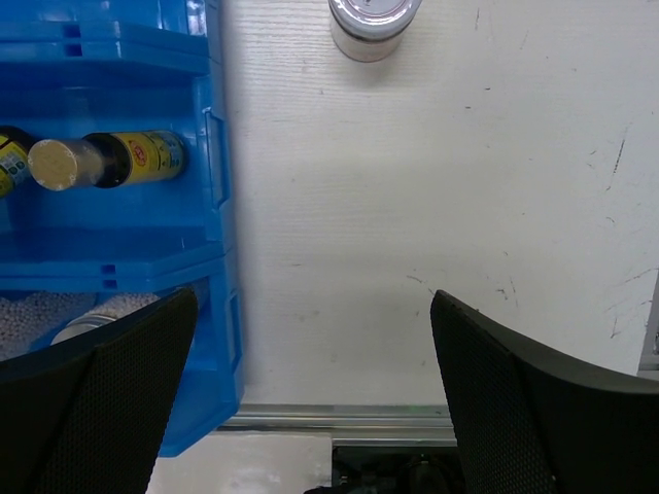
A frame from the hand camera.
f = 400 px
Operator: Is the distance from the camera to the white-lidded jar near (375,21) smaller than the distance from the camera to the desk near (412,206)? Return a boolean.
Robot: True
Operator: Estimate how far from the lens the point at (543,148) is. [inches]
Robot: About 14.0 inches.
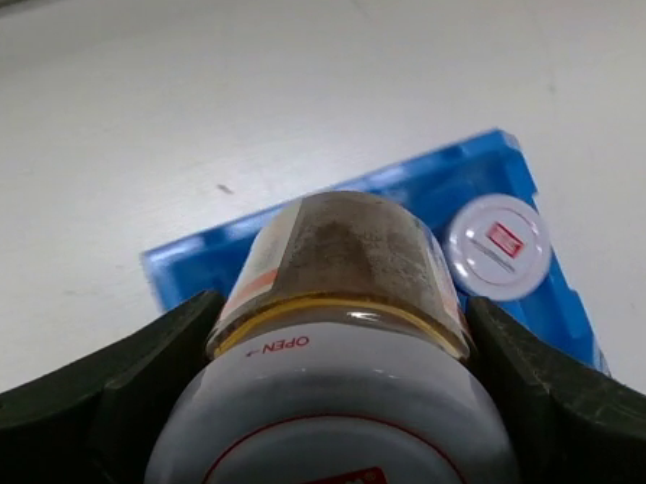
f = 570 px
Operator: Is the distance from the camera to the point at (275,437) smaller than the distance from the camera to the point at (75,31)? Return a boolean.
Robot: True
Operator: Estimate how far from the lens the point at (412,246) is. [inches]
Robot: About 5.0 inches.
